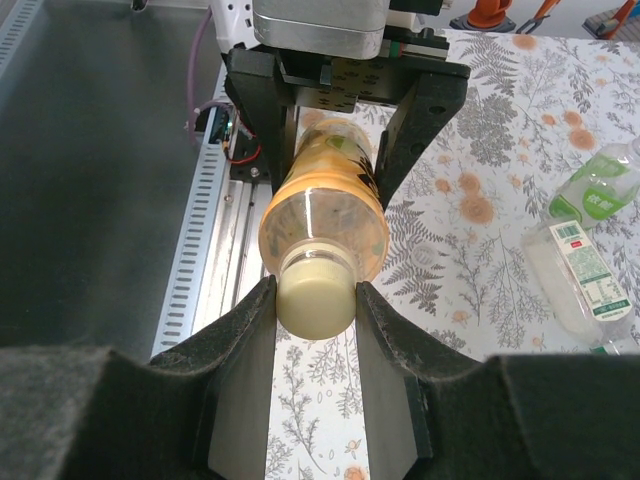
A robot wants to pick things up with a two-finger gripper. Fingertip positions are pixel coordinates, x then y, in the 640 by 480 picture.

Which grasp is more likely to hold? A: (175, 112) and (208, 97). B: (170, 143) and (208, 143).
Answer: A

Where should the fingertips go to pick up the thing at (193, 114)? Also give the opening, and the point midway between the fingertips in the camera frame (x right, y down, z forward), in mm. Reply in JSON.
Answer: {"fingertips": [[182, 115], [202, 114]], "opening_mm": 30, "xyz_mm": [-191, -183, 578]}

